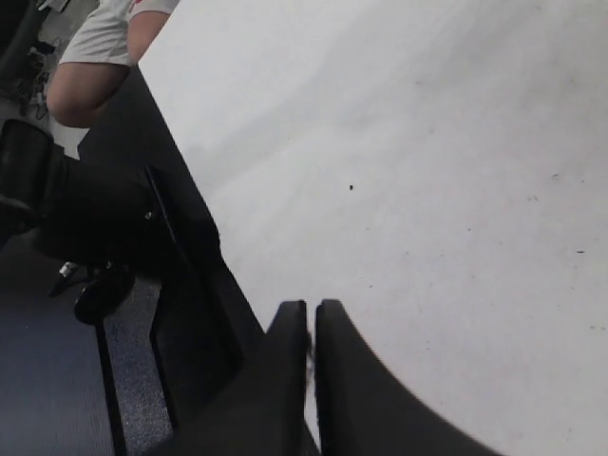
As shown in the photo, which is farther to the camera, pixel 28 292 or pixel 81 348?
pixel 28 292

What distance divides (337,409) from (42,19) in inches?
137.57

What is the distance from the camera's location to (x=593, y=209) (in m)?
0.229

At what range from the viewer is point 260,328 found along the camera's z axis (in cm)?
34.4

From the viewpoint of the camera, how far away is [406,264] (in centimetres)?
28.4

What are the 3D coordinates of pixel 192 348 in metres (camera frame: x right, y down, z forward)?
(-0.094, 0.112, 0.378)

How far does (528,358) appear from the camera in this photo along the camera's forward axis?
0.741 feet

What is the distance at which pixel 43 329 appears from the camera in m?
0.572

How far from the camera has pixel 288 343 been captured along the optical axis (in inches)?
3.66

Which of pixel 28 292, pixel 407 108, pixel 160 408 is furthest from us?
pixel 28 292

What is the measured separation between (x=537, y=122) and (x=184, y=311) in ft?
0.994

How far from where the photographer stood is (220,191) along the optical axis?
0.432 meters

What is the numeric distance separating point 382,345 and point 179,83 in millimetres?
412

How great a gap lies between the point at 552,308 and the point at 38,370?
0.555 m

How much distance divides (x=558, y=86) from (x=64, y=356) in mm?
532

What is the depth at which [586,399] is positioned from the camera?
0.206 m

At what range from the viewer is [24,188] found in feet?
1.272

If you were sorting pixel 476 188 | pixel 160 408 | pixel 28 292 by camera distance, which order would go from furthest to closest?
pixel 28 292 > pixel 160 408 > pixel 476 188

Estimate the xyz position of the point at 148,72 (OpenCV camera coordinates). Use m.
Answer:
(-0.211, -0.179, 0.619)

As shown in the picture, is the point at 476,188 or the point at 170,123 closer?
the point at 476,188

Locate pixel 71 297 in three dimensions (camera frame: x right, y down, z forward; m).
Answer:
(-0.277, 0.104, 0.550)

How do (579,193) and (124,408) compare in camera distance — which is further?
(124,408)

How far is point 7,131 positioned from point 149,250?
0.158 meters
